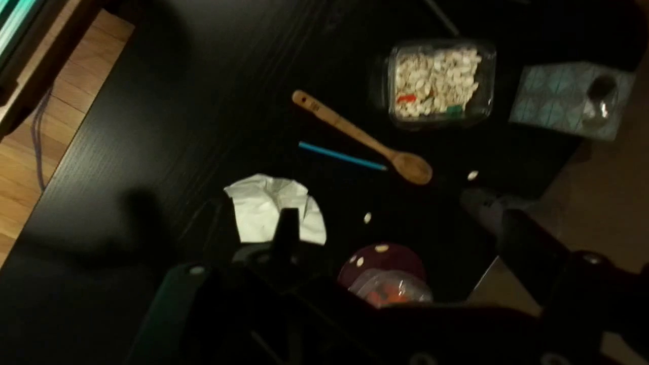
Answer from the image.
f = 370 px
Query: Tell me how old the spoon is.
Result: Can't tell from the photo
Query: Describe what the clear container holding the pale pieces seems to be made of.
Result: It seems to be made of clear plastic or glass.
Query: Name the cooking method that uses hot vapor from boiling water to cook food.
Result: Steaming
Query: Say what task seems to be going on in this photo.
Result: Possibly scooping or moving small pale pieces
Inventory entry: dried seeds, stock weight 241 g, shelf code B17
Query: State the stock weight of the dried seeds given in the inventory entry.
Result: The stock weight of the dried seeds is 241 g.
Query: Can I get the width of the patterned tissue box at 557,96 (centimetres)? A rough figure will do.
Result: 11 cm
